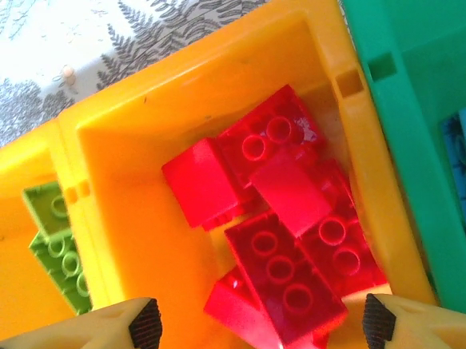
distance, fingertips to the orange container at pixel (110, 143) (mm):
98
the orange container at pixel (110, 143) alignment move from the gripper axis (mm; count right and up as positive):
(-66, 33)
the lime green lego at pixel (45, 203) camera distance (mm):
172
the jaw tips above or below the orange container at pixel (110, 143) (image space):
below
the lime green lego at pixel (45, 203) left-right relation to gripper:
left
